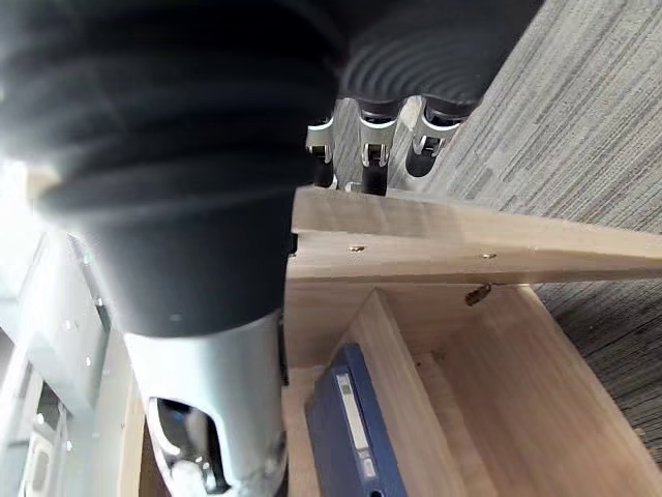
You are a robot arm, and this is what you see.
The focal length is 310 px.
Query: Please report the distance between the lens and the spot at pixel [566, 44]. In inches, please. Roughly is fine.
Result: It's 27 in away.
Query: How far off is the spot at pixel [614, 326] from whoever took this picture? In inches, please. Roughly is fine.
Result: Roughly 24 in.
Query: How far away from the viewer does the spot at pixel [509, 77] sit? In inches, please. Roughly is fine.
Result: 32 in from the camera.
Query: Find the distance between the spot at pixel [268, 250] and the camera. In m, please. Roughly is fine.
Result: Maybe 0.07 m.
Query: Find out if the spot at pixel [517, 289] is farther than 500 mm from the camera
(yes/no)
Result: Yes.
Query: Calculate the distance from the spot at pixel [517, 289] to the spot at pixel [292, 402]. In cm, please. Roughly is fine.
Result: Somewhere around 57 cm.
